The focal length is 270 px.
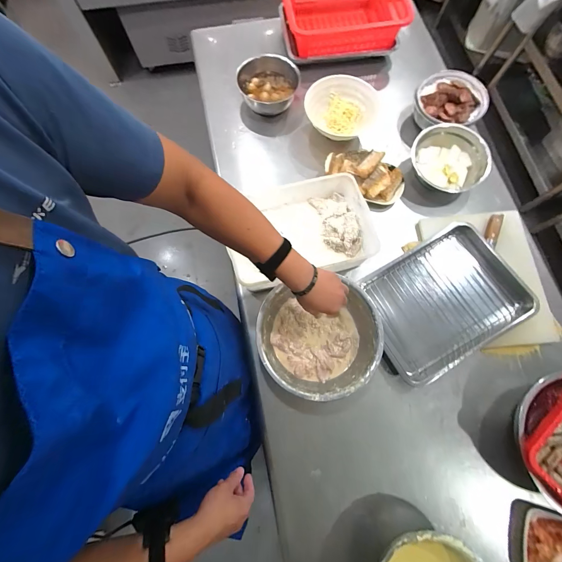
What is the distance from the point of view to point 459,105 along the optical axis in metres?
0.807

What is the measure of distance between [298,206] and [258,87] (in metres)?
0.446

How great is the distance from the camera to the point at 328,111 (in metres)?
0.861

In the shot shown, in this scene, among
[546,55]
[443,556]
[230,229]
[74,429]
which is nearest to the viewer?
[74,429]

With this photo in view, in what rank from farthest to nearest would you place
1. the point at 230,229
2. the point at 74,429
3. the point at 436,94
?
the point at 436,94 > the point at 230,229 > the point at 74,429

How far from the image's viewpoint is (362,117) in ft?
2.791

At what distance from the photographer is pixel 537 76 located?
1621mm

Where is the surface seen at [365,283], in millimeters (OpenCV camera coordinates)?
(224, 7, 719)

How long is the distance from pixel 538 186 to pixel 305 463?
1.993 meters

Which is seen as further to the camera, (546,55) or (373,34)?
(546,55)

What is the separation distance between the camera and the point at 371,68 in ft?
3.134

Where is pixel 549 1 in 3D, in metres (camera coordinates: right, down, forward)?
(1.274, -1.326, 1.290)

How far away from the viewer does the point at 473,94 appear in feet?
2.694

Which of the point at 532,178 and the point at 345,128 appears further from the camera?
the point at 532,178

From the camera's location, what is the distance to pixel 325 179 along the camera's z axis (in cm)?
71.8

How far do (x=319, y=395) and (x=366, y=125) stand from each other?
80.1 centimetres

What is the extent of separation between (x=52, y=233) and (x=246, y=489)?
1.879ft

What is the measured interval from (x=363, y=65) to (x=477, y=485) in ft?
4.195

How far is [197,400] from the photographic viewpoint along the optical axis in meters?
0.389

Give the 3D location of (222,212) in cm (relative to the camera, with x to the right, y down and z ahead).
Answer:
(-8.6, -10.2, 40.2)

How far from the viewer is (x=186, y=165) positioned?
14.28 inches

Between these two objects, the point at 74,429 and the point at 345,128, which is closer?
the point at 74,429

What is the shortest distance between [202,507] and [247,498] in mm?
90
